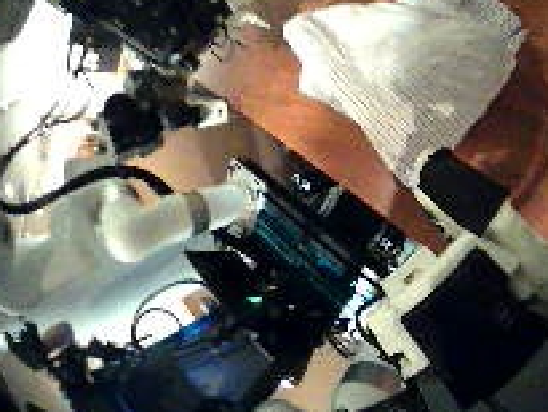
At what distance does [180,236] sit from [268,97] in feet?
1.025

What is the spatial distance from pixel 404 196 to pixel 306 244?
0.245 metres

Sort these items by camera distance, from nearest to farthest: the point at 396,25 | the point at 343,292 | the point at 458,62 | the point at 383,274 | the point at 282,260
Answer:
the point at 458,62 → the point at 396,25 → the point at 383,274 → the point at 343,292 → the point at 282,260

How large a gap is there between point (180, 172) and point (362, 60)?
2.488 m

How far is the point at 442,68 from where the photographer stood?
0.123 meters

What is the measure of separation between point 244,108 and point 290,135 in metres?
0.132

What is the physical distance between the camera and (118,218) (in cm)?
29.8

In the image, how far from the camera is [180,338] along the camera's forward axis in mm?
634

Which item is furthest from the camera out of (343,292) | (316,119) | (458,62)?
(343,292)

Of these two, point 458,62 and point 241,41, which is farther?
point 241,41

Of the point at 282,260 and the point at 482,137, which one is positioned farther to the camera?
the point at 282,260

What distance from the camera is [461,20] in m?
0.103

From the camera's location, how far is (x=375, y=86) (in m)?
0.171

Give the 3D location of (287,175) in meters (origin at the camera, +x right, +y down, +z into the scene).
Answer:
(0.083, -0.193, 1.275)

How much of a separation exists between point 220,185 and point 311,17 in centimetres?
39.3

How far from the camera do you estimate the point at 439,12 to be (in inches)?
4.57

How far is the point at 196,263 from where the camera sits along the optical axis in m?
0.451

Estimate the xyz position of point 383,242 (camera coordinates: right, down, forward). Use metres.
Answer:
(0.214, 0.079, 0.369)

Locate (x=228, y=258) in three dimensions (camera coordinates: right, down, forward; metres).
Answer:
(-0.132, 0.152, 0.587)

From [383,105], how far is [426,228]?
17.2cm

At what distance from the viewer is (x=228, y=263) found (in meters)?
0.559

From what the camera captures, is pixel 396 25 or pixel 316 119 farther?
pixel 316 119

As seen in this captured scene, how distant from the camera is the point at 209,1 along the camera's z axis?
0.417 feet
